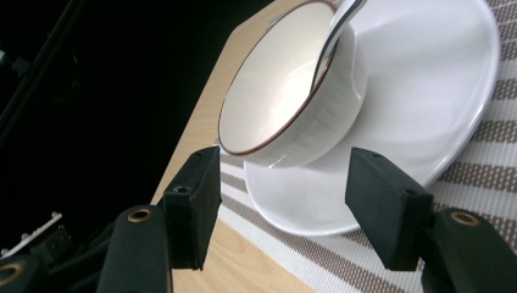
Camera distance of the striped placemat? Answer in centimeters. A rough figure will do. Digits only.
12
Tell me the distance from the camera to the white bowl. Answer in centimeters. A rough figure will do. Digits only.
22
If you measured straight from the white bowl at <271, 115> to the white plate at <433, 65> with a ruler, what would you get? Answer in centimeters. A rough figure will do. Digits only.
12
